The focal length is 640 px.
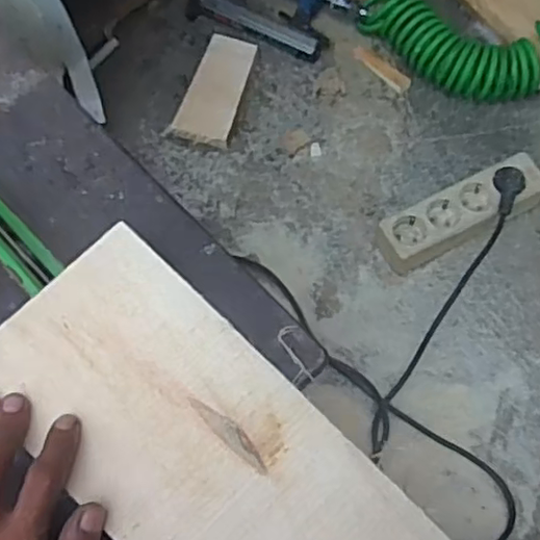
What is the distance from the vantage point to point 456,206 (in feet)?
2.412

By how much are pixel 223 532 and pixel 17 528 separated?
12.2 cm

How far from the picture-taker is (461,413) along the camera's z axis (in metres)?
0.661

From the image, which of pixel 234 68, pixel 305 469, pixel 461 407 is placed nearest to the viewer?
pixel 305 469

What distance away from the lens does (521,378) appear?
26.49 inches

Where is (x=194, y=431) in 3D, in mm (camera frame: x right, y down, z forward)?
(-50, 108, 417)

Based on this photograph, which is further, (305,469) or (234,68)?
(234,68)

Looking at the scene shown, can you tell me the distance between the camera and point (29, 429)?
0.412 meters

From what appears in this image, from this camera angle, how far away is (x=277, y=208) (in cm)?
78.4

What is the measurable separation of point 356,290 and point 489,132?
271 millimetres

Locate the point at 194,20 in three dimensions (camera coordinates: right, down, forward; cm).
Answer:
(-9.5, -31.5, 89.9)

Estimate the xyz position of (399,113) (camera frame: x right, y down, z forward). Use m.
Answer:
(0.161, -0.187, 0.827)

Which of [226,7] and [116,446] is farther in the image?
[226,7]

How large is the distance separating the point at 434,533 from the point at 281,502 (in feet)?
0.333

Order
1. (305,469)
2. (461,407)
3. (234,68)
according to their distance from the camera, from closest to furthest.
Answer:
1. (305,469)
2. (461,407)
3. (234,68)

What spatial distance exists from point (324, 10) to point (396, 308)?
1.358 feet

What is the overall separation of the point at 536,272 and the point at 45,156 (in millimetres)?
524

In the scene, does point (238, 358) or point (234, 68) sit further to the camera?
point (234, 68)

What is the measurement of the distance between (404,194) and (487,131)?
0.456ft

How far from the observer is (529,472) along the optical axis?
626mm

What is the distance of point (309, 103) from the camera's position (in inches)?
33.24

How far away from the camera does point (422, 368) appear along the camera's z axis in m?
0.682

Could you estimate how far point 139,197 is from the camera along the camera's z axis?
51.4cm
